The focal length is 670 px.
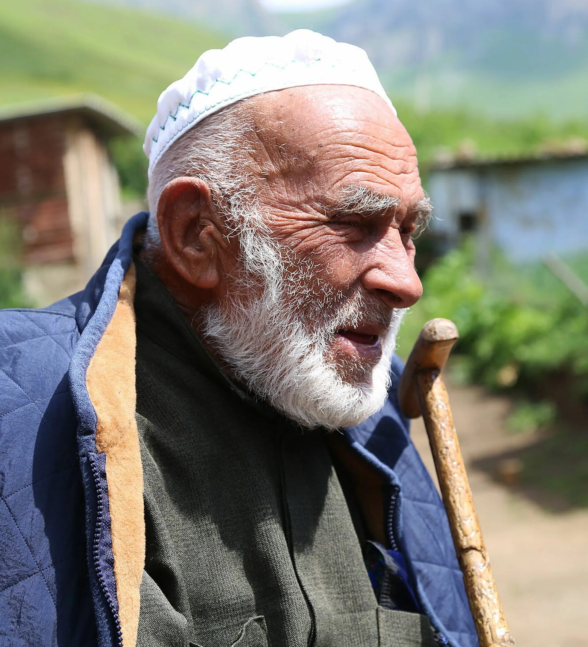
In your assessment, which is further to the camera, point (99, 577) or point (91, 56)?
point (91, 56)

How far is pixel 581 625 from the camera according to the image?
16.1 feet

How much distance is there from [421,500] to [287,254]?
2.75 ft

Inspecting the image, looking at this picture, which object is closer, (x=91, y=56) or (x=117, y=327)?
(x=117, y=327)

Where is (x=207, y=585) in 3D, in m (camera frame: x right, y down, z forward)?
(-0.19, 0.59, 1.51)

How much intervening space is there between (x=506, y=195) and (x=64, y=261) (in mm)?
8427

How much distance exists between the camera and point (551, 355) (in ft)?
30.2

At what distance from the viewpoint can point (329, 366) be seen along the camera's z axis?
67.0 inches

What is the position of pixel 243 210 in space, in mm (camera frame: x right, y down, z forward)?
(-126, -282, 1674)

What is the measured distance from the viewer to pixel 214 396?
1.66 m

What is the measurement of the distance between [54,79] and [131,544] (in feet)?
199

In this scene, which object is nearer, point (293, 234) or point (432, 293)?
point (293, 234)

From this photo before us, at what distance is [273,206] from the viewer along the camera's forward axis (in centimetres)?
167

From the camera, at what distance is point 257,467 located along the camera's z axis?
5.37 feet

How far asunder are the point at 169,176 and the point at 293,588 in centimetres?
107

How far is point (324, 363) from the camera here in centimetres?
169

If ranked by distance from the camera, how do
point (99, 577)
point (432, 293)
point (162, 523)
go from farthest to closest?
point (432, 293) > point (162, 523) > point (99, 577)

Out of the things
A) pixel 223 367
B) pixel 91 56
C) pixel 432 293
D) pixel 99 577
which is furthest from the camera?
pixel 91 56

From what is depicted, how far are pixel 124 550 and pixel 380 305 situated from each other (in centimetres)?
84

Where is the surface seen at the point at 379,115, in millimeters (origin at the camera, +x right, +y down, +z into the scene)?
(220, -534, 1722)

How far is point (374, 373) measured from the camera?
176 centimetres

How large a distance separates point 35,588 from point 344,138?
119 centimetres

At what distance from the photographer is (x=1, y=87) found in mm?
47812
